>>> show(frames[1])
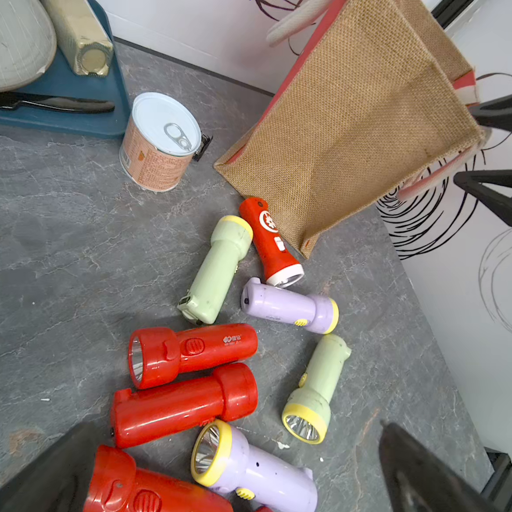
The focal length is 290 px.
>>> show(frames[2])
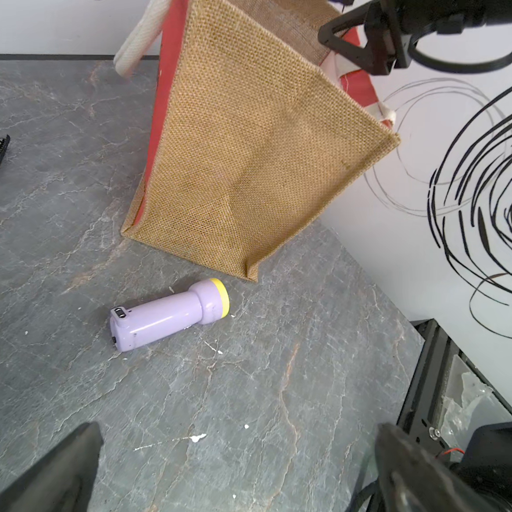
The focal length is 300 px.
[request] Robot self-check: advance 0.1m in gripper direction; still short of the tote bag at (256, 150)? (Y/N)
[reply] Y.
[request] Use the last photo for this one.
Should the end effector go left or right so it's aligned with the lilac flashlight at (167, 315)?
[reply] Left.
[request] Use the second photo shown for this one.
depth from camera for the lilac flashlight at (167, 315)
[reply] 0.298m.
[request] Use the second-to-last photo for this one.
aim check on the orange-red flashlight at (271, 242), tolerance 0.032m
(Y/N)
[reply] N.
